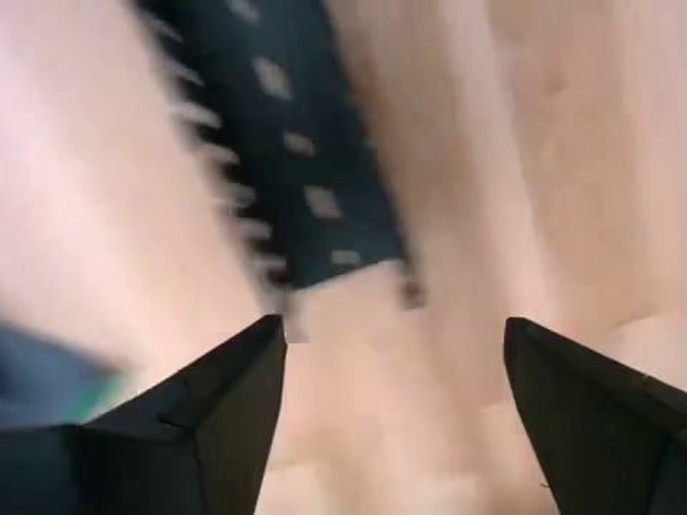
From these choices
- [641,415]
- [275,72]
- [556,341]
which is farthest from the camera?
[275,72]

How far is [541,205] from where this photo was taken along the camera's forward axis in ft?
0.600

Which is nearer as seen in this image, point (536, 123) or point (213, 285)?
point (536, 123)

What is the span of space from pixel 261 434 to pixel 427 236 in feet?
0.394

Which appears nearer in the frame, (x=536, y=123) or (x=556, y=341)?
(x=556, y=341)

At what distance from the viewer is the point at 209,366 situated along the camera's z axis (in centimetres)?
7.8

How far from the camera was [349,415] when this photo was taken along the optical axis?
0.214 meters

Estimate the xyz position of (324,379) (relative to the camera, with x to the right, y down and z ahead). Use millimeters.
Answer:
(-9, 55, 209)

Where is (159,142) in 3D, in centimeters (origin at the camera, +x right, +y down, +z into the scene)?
(-7.0, -4.4, 17.8)

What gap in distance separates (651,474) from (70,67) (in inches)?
7.98

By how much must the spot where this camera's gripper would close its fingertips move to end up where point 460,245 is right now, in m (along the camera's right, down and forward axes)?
(0.034, -0.025, 0.080)

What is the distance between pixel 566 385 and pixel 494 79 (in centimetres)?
12.7

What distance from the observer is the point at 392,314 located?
0.198m

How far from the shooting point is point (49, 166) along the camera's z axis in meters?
0.181

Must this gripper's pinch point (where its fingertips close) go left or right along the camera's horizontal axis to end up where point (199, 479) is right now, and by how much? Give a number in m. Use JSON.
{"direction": "left", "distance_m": 0.032}

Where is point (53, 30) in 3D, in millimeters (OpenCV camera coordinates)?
(-102, -80, 166)

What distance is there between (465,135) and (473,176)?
1.6cm

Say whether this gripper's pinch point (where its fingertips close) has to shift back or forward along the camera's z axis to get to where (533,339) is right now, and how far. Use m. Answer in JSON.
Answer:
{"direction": "back", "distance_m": 0.018}

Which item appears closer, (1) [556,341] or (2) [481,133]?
(1) [556,341]

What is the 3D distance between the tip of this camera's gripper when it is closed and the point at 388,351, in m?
0.098

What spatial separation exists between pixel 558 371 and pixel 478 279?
11.5cm

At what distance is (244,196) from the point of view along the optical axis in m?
0.183

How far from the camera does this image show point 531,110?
0.564 ft

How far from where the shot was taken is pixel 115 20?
0.541 ft

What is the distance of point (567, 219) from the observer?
185 mm

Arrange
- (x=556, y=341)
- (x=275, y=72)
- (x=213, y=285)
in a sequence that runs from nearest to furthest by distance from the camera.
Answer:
(x=556, y=341)
(x=275, y=72)
(x=213, y=285)
